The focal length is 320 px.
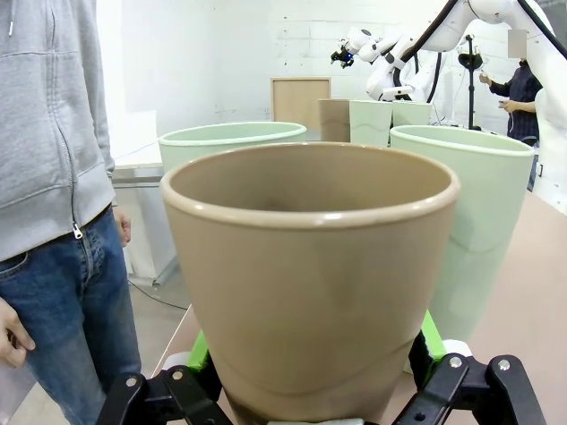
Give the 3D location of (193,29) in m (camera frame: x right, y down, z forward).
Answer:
(-0.781, -1.587, 2.420)

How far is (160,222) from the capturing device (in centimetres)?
199.5

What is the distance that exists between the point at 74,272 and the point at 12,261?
11.6cm

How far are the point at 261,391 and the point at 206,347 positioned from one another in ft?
0.118

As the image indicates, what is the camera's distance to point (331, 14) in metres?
3.017

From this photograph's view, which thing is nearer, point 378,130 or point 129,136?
point 378,130

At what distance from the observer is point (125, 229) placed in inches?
24.65

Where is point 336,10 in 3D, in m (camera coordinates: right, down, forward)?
(0.565, -2.181, 2.994)

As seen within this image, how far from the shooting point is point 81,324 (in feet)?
1.582

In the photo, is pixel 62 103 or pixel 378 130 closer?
pixel 62 103

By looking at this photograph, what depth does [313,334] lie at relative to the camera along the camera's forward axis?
6.3cm

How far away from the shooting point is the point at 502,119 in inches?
116.43

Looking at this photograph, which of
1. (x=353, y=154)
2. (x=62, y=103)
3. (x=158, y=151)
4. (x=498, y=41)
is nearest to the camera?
(x=353, y=154)

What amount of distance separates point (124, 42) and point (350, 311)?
76.52 inches

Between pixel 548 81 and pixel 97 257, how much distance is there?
1.057 metres

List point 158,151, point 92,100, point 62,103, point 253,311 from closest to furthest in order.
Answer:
point 253,311
point 62,103
point 92,100
point 158,151

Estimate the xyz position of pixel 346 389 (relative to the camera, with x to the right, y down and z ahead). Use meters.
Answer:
(0.016, 0.046, 0.075)

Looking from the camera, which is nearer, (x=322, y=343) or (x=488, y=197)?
(x=322, y=343)

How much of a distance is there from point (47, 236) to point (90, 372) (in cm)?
31.7

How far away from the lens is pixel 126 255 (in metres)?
1.912

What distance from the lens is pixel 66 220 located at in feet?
1.315

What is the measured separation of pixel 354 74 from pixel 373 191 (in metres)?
3.345

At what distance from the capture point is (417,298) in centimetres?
7.0
